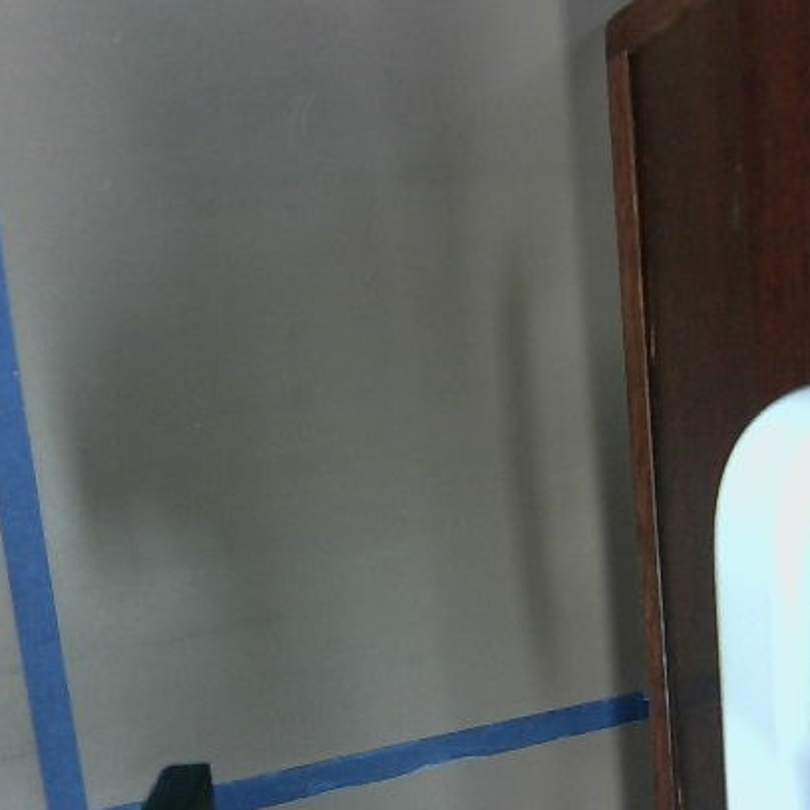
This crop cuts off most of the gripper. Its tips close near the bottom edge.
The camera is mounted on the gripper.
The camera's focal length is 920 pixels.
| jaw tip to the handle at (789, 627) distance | 6cm |
